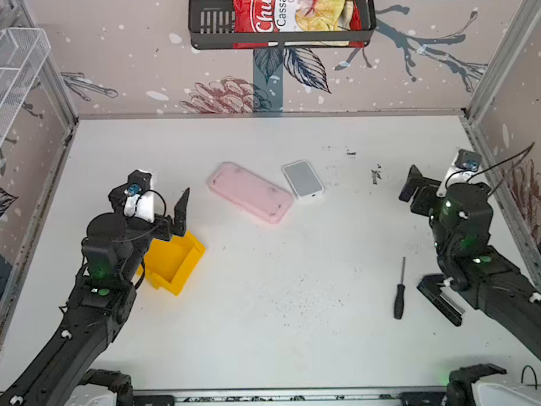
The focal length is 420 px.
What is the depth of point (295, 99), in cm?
124.1
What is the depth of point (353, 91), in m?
1.226
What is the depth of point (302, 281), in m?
0.913
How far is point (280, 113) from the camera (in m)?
1.276
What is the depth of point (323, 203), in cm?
105.5
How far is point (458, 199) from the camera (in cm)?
63.2
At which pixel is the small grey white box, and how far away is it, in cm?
(303, 181), 106.2 cm
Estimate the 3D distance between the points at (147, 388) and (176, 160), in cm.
54.7
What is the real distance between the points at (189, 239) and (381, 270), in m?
0.426
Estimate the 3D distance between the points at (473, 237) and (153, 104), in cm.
91.7
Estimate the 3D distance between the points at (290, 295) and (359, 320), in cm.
14.7
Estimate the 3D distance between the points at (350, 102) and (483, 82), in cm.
36.8
